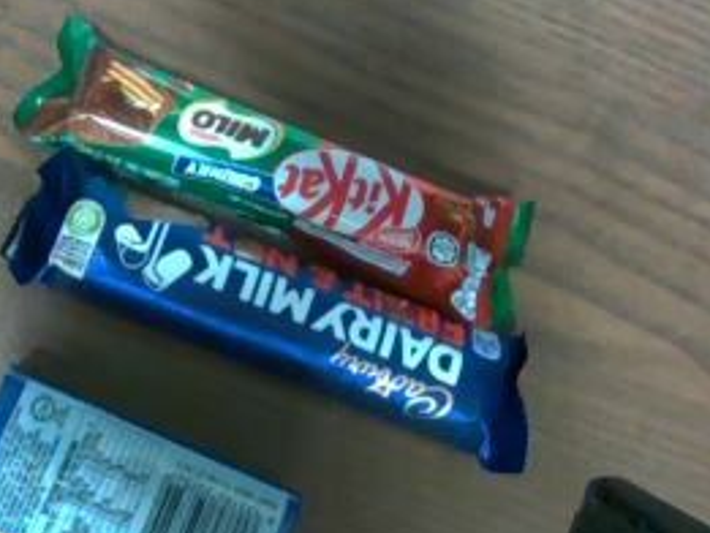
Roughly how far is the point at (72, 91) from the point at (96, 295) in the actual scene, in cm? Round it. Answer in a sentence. The actual distance between the point at (72, 91) and the point at (96, 295) is close to 5 centimetres.
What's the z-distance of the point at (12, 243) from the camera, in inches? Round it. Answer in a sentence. The range from the camera to the point at (12, 243) is 8 inches.
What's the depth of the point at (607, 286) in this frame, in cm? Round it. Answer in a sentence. The distance between the lens and the point at (607, 286) is 28 centimetres.
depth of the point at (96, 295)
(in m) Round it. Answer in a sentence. In this image, the depth of the point at (96, 295) is roughly 0.22 metres.
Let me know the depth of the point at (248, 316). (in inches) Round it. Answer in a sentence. The point at (248, 316) is at a depth of 9 inches.
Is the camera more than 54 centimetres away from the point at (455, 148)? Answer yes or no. no
